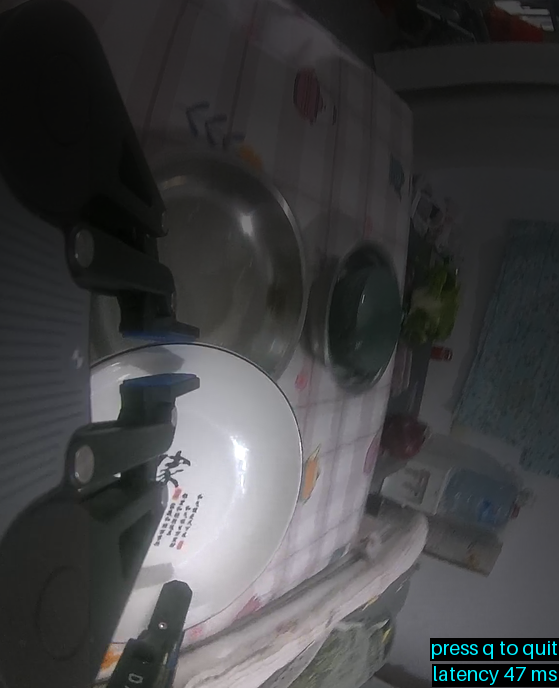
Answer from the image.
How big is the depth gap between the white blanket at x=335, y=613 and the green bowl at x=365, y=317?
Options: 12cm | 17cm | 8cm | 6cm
12cm
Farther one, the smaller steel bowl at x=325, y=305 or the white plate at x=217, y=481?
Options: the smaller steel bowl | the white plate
the smaller steel bowl
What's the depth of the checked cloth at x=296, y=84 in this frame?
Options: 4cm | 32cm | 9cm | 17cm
32cm
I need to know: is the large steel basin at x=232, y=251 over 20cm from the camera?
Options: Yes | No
Yes
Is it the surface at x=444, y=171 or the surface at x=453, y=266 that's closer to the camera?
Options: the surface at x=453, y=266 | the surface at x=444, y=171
the surface at x=444, y=171
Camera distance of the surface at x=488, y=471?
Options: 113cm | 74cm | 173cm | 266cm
173cm
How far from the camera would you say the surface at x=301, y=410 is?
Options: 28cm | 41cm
41cm
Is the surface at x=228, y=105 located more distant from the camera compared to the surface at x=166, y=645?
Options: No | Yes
Yes
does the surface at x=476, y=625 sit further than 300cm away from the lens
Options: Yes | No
No
